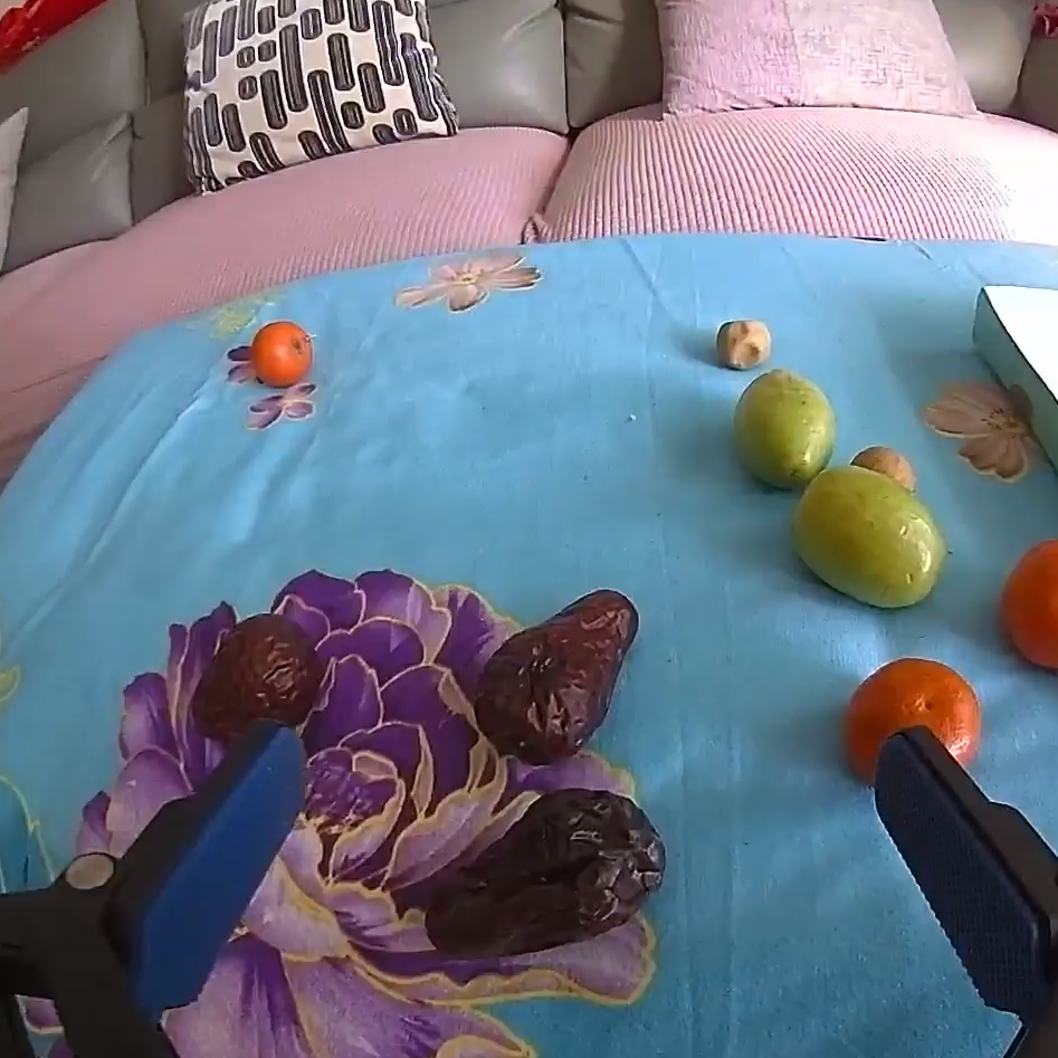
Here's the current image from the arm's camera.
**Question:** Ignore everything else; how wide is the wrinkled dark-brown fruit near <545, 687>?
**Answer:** Approximately 3.2 cm.

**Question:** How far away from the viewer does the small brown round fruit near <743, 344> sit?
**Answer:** Approximately 26.3 cm.

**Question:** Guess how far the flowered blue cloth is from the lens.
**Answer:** Approximately 27.2 cm.

